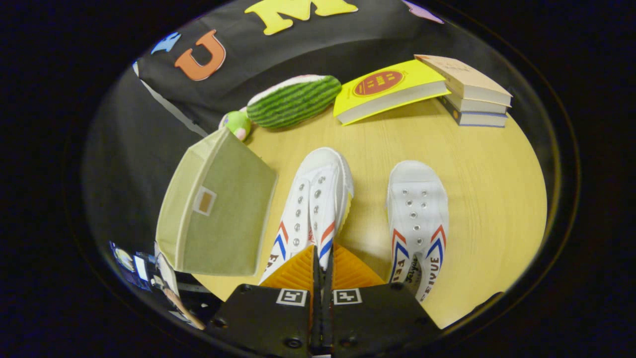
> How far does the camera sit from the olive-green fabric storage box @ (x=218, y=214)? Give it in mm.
210
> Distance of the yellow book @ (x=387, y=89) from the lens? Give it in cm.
25.0
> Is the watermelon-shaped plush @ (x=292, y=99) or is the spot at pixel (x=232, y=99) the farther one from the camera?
spot at pixel (x=232, y=99)
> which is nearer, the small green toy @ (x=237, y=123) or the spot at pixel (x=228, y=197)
spot at pixel (x=228, y=197)
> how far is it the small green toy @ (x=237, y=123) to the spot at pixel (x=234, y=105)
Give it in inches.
13.0
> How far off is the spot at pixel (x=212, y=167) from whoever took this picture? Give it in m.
0.209
